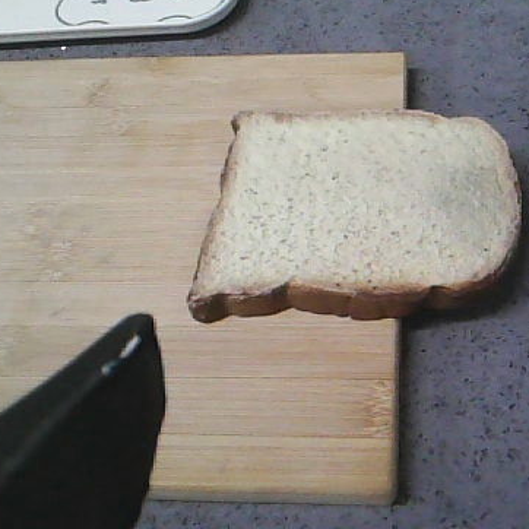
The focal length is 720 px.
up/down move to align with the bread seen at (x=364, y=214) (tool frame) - Down by 63 millimeters
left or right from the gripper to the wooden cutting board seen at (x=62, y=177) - Left
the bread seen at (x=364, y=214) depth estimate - 319 millimeters
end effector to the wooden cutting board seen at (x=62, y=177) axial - 245 millimeters
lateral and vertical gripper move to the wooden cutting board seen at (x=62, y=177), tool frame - Left by 163 millimeters / down by 67 millimeters
